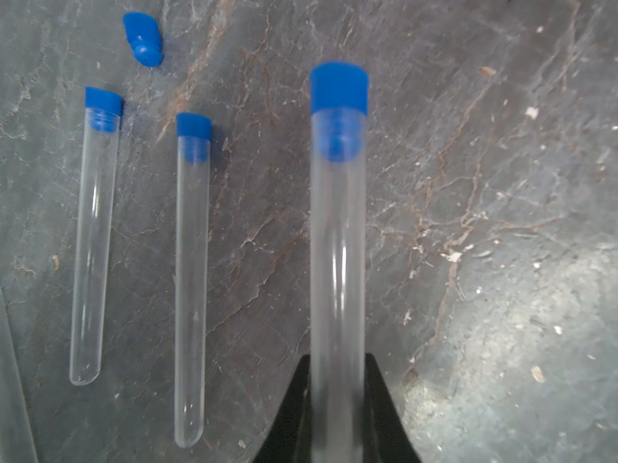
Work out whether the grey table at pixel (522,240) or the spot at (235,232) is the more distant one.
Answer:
the spot at (235,232)
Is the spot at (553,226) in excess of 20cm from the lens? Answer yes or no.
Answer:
no
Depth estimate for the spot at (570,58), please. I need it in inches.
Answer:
approx. 3.6in
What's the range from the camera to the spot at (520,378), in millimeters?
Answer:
approx. 99mm
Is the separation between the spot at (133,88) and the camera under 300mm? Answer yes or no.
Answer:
yes
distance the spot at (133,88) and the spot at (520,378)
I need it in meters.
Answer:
approx. 0.242m
